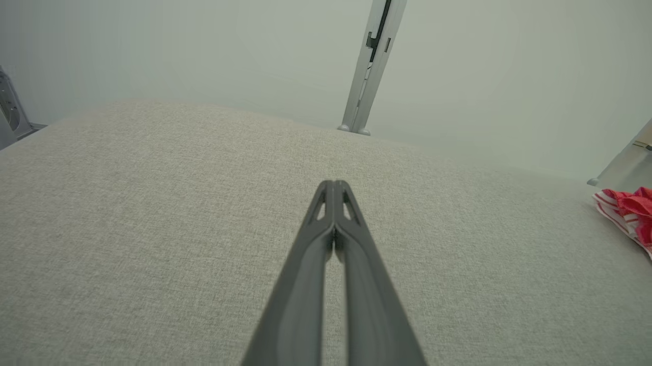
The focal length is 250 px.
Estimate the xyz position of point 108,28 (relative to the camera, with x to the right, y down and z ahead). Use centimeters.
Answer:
(-55.9, -37.6, 61.2)

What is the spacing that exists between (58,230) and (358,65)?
67.7 cm

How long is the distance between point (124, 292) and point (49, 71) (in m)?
0.90

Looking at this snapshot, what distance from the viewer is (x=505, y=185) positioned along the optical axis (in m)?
0.39

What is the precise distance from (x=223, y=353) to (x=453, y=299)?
0.592 ft

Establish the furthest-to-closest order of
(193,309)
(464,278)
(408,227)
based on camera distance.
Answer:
(408,227) > (464,278) > (193,309)

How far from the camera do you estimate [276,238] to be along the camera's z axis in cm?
22.1

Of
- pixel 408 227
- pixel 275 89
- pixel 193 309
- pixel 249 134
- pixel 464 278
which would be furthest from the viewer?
pixel 275 89

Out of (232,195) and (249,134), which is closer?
(232,195)

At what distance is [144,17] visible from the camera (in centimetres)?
60.3

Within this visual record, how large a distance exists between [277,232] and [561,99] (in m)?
0.97

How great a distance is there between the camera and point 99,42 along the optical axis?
0.63 meters

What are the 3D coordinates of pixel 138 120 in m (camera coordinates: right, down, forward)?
(-0.260, -0.075, 0.340)

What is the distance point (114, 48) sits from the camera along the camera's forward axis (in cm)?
63.9

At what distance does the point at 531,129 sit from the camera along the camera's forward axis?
79.6 centimetres

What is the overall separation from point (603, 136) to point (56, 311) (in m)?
1.34

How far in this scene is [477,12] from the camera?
0.61 m

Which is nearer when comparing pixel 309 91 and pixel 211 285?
pixel 211 285

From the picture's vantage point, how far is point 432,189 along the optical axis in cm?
33.1

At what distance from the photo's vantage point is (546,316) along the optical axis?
211mm

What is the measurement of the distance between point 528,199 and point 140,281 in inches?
19.20

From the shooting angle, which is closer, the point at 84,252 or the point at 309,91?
the point at 84,252

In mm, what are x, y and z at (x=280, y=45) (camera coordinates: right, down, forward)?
(-117, -340, 651)
